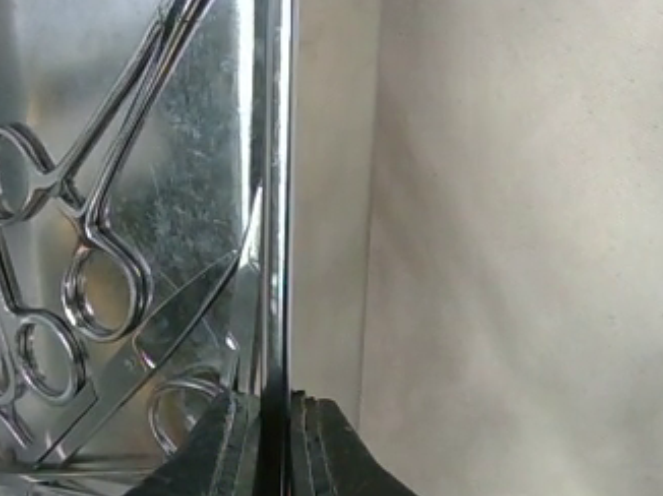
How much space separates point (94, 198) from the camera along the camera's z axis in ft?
0.656

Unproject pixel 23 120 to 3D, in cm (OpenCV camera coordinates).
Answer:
(-7.9, -3.3, 20.2)

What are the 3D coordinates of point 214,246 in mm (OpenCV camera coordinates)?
(-28, 0, 191)

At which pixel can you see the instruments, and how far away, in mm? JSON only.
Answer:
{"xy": [29, 220], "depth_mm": 208}

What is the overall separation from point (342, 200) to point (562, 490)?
8.6 cm

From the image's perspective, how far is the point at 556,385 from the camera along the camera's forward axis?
180 millimetres

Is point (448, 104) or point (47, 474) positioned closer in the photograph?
point (448, 104)

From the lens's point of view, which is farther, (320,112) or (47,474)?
(47,474)

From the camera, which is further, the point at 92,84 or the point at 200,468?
the point at 92,84

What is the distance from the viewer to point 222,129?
0.185 m

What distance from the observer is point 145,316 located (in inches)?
7.95

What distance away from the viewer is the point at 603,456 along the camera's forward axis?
0.585ft

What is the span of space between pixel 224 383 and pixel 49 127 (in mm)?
78

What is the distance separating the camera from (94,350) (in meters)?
0.210

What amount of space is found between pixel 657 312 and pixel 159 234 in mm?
114

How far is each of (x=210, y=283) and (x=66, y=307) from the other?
4.6 cm

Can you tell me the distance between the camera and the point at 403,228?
188 mm

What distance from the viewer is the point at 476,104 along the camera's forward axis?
0.572ft

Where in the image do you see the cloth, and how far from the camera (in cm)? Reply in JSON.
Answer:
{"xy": [649, 118], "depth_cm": 16.0}
